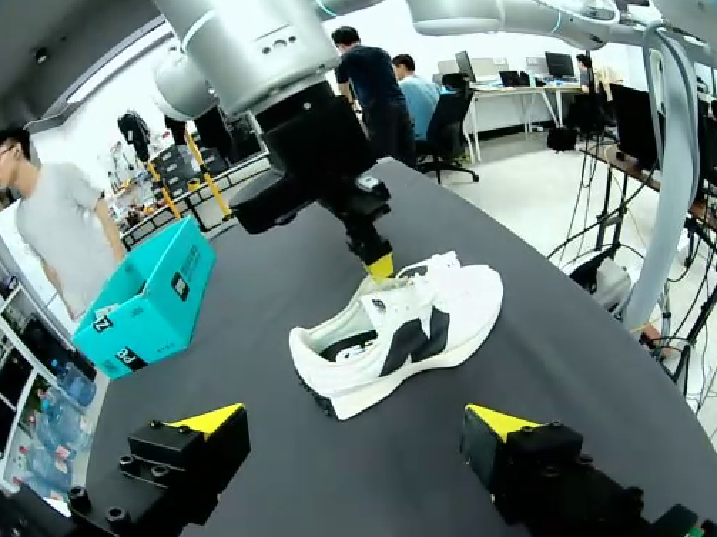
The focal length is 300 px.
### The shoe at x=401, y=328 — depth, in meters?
The depth is 0.315m.

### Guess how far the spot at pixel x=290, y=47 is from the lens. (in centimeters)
Roughly 14.9cm.

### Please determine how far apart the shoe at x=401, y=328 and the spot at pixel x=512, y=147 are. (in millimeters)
approx 3649mm

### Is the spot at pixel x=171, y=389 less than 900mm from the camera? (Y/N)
Y

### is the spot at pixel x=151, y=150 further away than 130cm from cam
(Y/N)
Y

